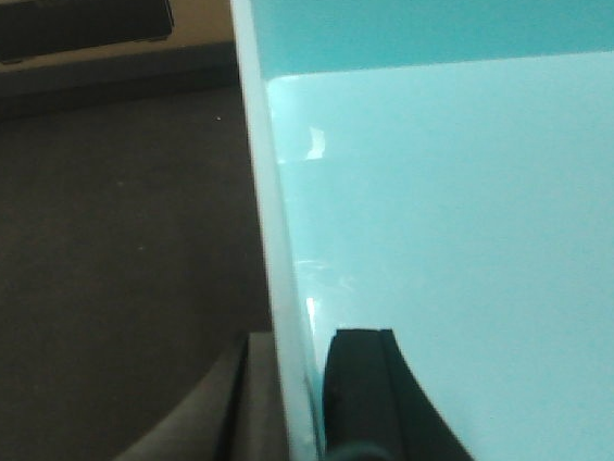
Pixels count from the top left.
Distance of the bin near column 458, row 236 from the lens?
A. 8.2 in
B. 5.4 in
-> A
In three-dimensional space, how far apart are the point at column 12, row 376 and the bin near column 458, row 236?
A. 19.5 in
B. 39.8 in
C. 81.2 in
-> A
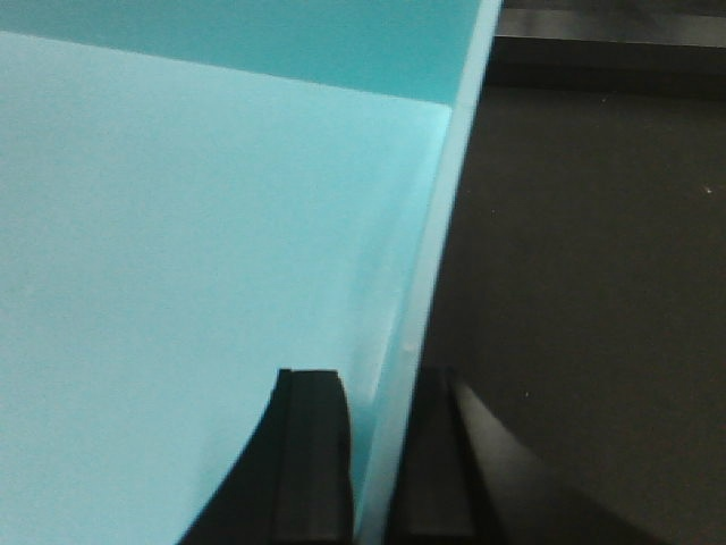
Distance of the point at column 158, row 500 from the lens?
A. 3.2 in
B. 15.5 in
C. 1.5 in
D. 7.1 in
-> D
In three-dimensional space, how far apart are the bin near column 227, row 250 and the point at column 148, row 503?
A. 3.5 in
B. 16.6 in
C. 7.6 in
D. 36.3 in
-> A
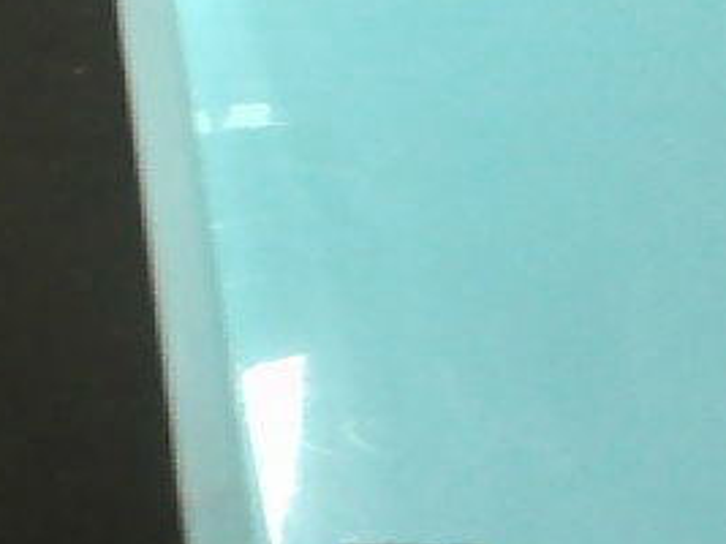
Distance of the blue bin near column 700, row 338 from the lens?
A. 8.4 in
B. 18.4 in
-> A
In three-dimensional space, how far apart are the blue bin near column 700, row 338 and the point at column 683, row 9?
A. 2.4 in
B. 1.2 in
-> A
